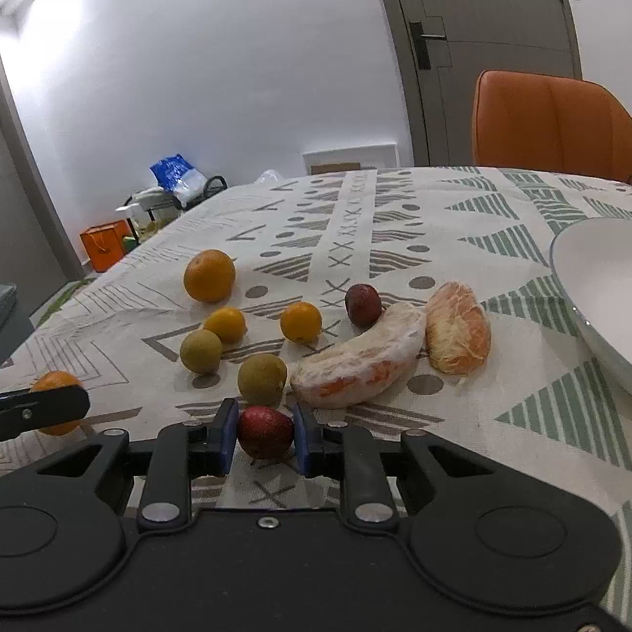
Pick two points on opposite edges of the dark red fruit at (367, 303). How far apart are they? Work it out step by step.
Physical span ≈ 2.2 cm
Edge pixels: (347, 312), (381, 298)
Span in the image = sqrt((381 - 347)^2 + (312 - 298)^2) = 37 px
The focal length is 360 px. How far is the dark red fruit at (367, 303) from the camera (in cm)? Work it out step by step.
Depth = focal length * physical span / span in the image = 360 * 2.2 / 37 = 21.4 cm
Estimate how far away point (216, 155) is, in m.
1.827
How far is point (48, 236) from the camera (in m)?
2.333
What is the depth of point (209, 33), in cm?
137.8
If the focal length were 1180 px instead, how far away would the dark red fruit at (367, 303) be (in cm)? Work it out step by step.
Depth = focal length * physical span / span in the image = 1180 * 2.2 / 37 = 70.2 cm
